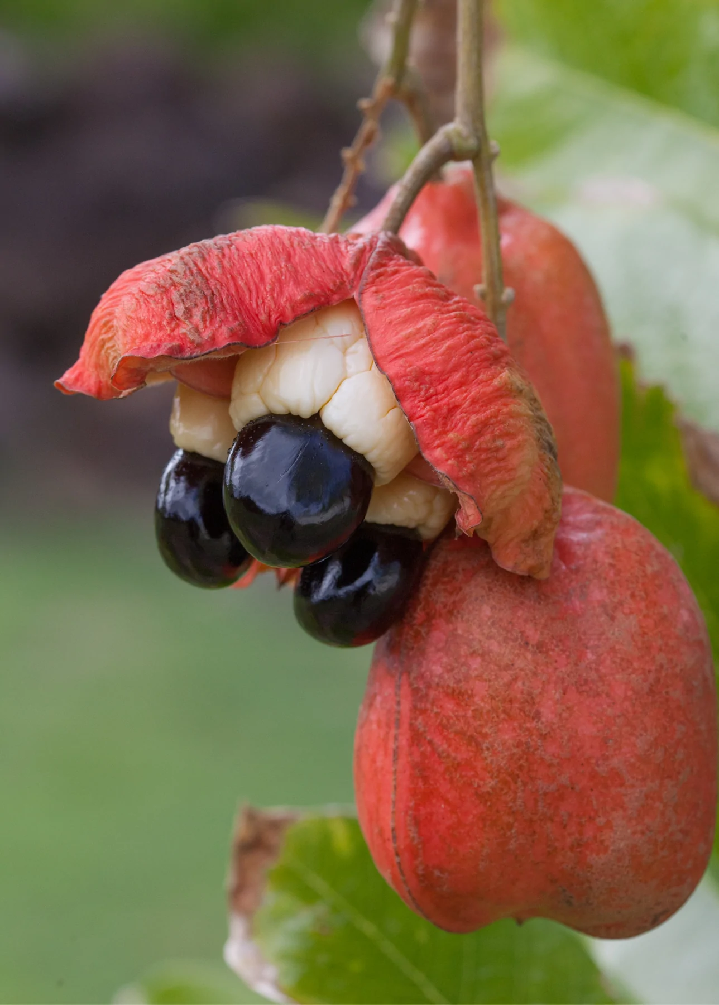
* **the glossy black seed at 294,489 - width:** 2.3 centimetres
* **the cream-colored aril at 329,387 ↔ the red fruit husk at 399,335 distance:** 1.4 centimetres
* **the glossy black seed at 294,489 camera depth:** 27.2 centimetres
